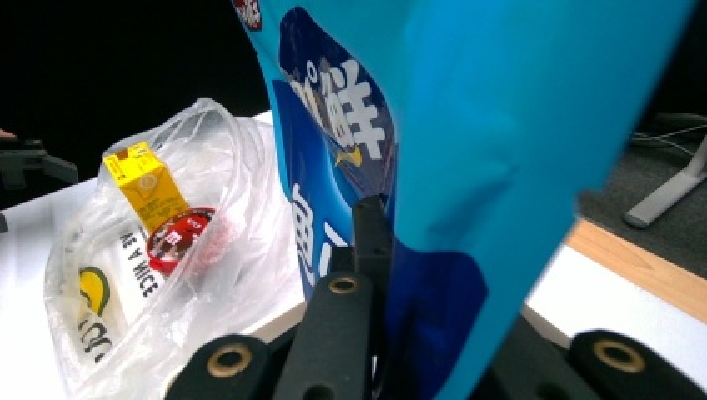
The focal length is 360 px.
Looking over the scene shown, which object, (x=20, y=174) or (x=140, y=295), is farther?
(x=20, y=174)

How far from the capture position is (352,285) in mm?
73

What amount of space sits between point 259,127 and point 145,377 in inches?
8.85

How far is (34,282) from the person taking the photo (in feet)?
1.235

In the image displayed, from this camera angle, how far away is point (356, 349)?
0.057m

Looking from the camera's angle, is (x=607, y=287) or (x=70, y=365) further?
(x=607, y=287)

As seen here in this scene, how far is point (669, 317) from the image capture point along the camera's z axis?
0.272m

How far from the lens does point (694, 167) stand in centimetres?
128.3

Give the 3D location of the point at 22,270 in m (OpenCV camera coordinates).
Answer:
(-0.359, 0.077, 0.391)

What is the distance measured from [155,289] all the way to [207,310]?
0.166 meters

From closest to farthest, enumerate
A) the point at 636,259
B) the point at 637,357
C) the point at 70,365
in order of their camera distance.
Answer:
the point at 637,357, the point at 70,365, the point at 636,259

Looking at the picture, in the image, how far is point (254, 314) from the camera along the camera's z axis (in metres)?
0.289

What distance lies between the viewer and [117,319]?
32.1cm

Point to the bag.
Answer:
[467,125]

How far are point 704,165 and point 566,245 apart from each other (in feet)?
4.600

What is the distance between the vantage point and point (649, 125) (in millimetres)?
1580

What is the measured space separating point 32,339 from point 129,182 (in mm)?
171

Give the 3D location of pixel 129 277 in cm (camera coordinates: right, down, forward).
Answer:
(-22.7, 7.9, 36.6)
